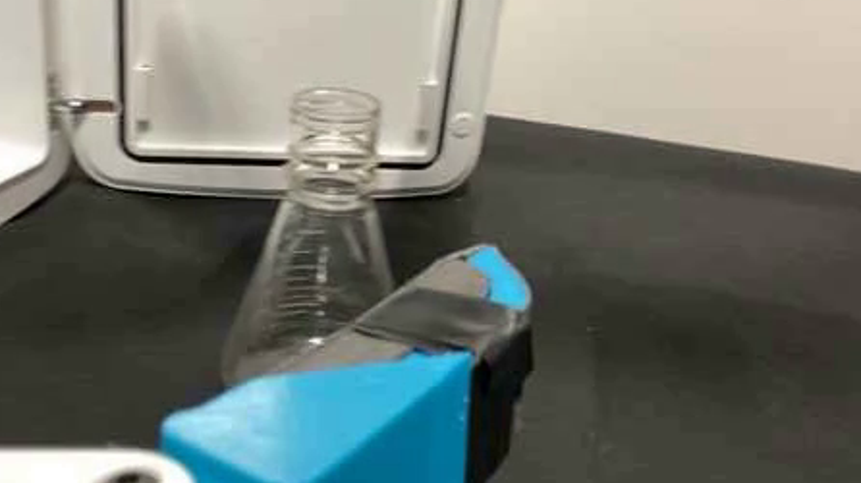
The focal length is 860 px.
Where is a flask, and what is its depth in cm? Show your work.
Pixel: (321, 271)
Edges: (270, 231), (386, 263)
Apparent size = sqrt((386 - 270)^2 + (263 - 231)^2) = 120 px
Physical size: about 4.7 cm
Depth = focal length * physical size / apparent size = 860 * 4.7 / 120 = 33.7 cm
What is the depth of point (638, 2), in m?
0.707
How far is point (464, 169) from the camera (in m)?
0.590
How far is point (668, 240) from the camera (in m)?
0.560
